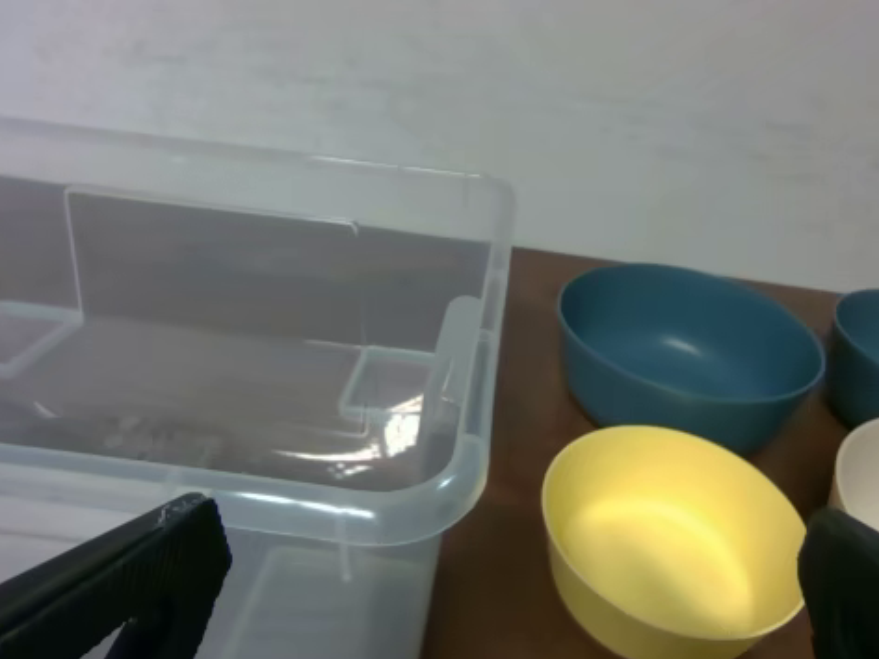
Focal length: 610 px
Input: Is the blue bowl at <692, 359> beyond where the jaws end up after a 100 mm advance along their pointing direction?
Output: yes
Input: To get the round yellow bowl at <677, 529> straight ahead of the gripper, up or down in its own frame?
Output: In the gripper's own frame, pointing straight at the round yellow bowl at <677, 529> requires the gripper to move down.
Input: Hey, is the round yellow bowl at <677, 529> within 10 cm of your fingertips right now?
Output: no
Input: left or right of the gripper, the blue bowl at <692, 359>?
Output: To line up with the blue bowl at <692, 359>, the gripper must shift right.
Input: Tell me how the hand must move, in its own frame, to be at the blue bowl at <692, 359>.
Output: In the gripper's own frame, the offset from the fingertips to the blue bowl at <692, 359> is 143 mm right, 141 mm down and 343 mm forward.
